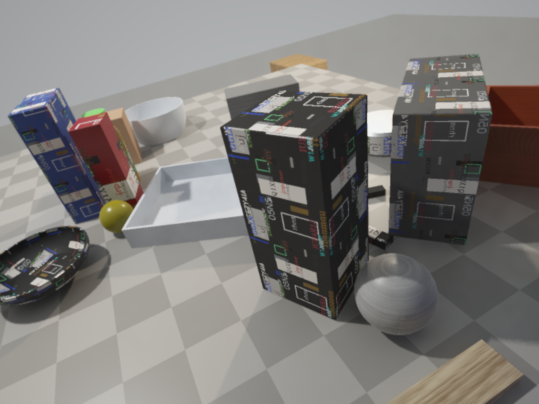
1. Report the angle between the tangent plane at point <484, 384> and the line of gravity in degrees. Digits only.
90
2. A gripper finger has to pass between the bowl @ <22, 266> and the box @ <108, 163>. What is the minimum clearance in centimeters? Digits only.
5.1
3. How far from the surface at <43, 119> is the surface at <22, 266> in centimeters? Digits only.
16.6
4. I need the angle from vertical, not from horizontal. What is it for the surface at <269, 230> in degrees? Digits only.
0
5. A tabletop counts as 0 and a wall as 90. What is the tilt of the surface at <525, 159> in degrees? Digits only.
90
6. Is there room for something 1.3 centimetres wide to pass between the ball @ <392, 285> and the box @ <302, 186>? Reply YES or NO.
NO
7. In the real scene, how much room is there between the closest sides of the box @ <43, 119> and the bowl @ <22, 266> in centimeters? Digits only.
4.7
